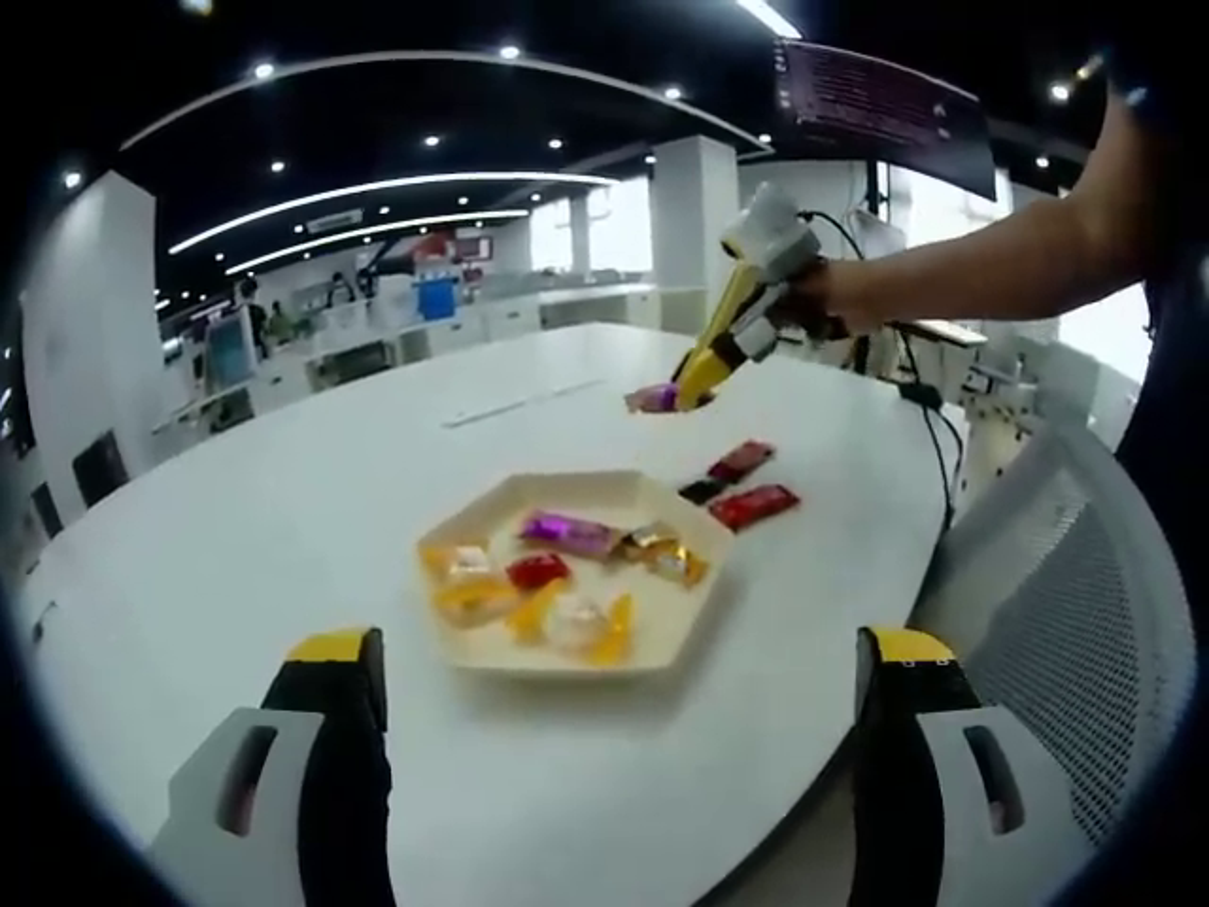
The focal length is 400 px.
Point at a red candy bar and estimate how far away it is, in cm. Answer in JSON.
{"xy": [543, 567], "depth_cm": 26.2}
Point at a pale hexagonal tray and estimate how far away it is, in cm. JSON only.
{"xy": [618, 499], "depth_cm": 34.3}
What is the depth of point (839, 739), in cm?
14.7
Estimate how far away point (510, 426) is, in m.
0.542
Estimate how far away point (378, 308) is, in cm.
201.5
